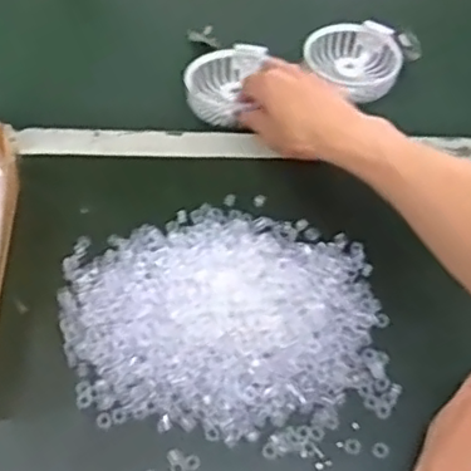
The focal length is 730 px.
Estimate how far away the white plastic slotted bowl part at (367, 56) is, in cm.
71.6
